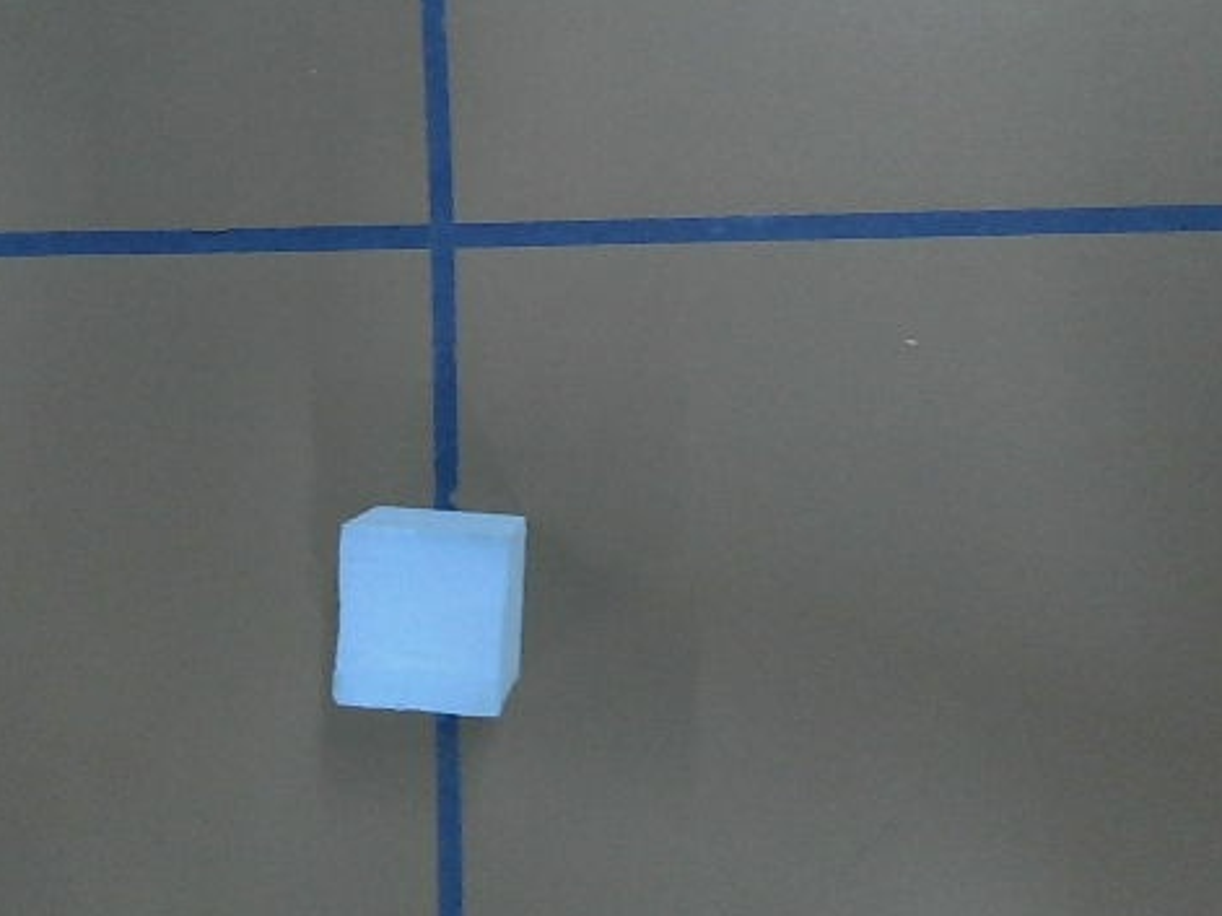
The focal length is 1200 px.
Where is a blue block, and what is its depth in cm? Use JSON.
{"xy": [429, 577], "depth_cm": 40.8}
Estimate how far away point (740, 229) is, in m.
0.47
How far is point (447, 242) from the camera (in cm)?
48.4
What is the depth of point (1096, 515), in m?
0.46
